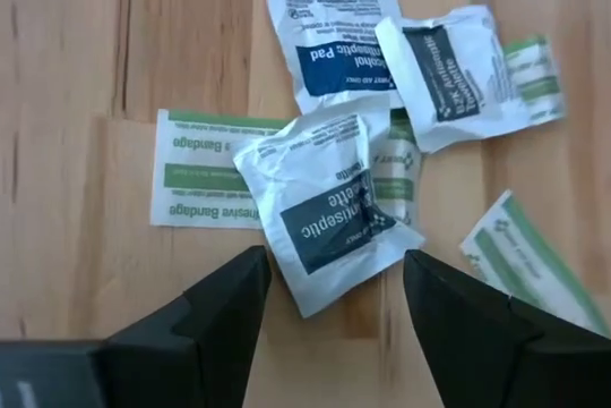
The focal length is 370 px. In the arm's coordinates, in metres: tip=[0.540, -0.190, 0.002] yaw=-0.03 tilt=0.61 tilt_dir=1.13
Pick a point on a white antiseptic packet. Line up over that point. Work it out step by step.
White antiseptic packet: at (326, 215)
Where the gripper would land: (338, 271)
Error right in the picture ≈ -0.004 m
Error up in the picture ≈ 0.016 m
Picture right, in the arm's axes = (cos(yaw), sin(yaw)) = (cos(-0.03), sin(-0.03)) = (1.000, -0.030)
Picture up, in the arm's axes = (-sin(yaw), cos(yaw)) = (0.030, 1.000)
Move = error right · picture right + error up · picture up = -0.004 · (1.000, -0.030) + 0.016 · (0.030, 1.000) = (-0.004, 0.016) m
Goal = tip + move = (0.540, -0.190) + (-0.004, 0.016) = (0.536, -0.174) m
Length of the move = √((-0.004)² + 0.016²) = 0.016 m
Already lined up (within 0.02 m)? 0.016 < 0.02, so yes
